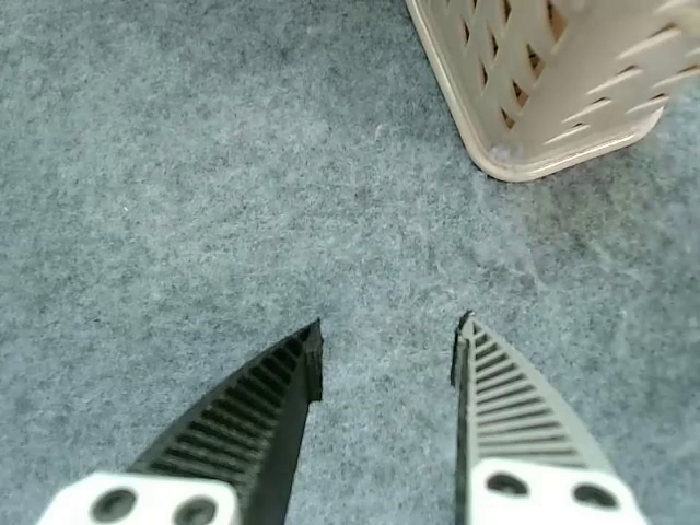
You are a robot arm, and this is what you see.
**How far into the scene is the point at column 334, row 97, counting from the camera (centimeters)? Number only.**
18.8

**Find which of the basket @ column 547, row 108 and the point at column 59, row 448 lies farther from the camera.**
point at column 59, row 448

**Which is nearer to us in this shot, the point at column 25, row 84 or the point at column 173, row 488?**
point at column 173, row 488

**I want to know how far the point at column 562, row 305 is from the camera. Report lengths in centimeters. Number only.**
16.7

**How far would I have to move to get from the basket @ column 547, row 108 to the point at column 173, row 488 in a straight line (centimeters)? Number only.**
12.1

